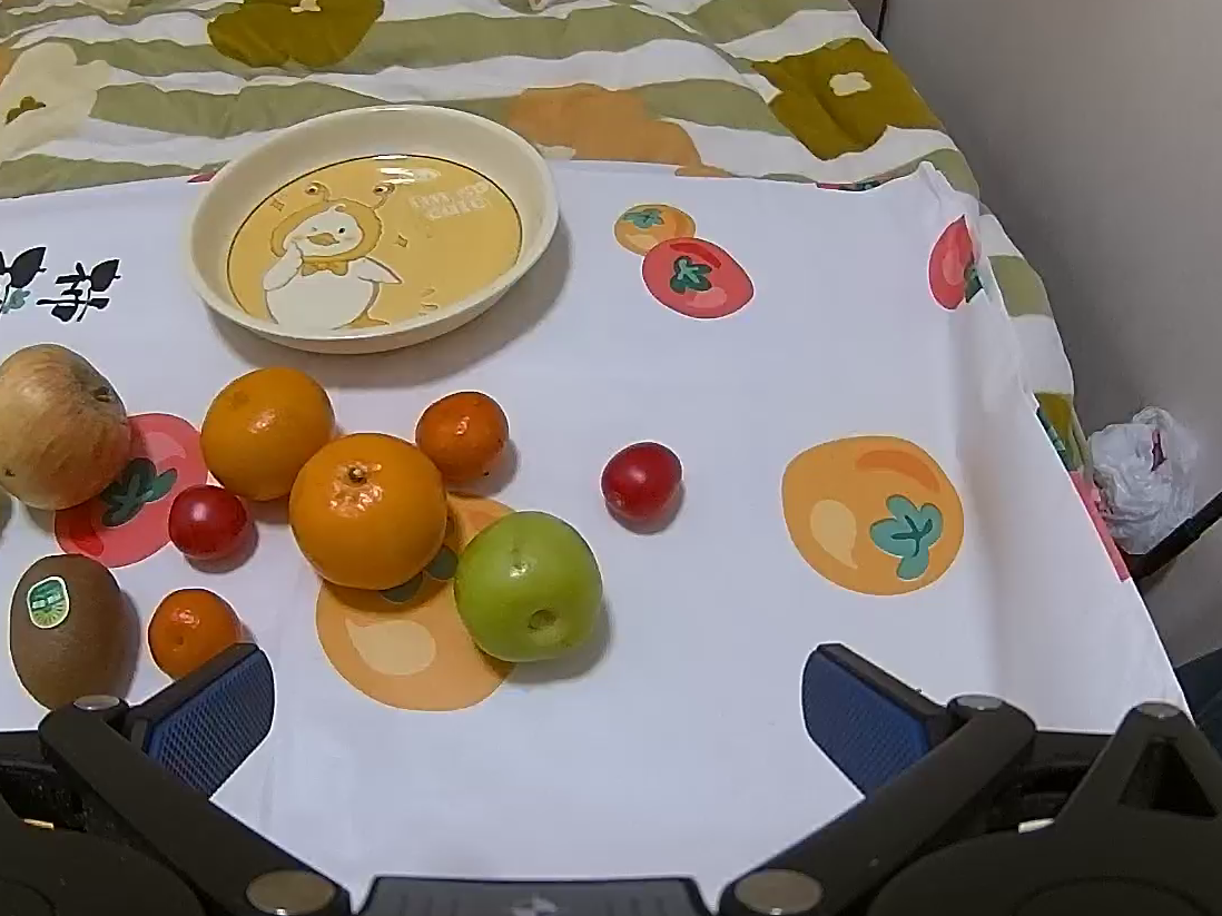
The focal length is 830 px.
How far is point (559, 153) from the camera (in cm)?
77.7
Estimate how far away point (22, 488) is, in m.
0.304
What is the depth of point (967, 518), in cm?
33.9
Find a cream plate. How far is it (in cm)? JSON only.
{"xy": [366, 230], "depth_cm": 44.0}
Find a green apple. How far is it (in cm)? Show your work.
Location: (528, 577)
Edges: (495, 522), (561, 653)
Apparent size = sqrt((561 - 495)**2 + (653 - 522)**2) = 147 px
Real size ~ 5.1 cm
Distance = focal length * real size / apparent size = 830 * 5.1 / 147 = 28.8 cm
